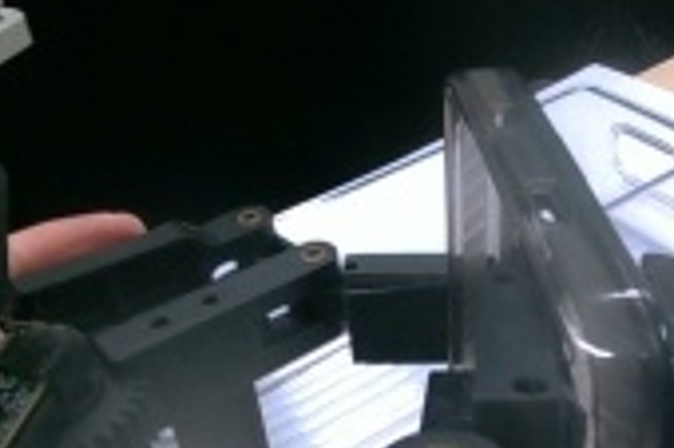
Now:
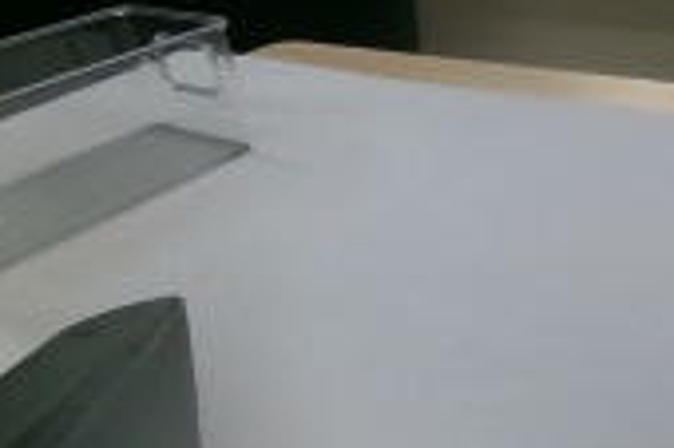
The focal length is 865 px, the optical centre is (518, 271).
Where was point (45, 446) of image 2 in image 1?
on the gripper
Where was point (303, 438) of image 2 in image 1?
out of view
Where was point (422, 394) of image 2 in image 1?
out of view
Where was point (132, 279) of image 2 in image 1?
out of view
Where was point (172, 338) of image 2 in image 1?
on the gripper
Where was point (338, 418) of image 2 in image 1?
out of view
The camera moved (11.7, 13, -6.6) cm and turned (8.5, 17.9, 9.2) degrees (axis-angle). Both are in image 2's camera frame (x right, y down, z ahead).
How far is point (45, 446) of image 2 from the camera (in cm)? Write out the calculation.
Match in image 1: it moves with the camera, so can't triangulate
Estimated depth ≈ 6.6 cm
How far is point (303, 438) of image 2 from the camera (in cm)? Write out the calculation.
Match in image 1: out of view, so can't triangulate
Estimated depth ≈ 26.9 cm
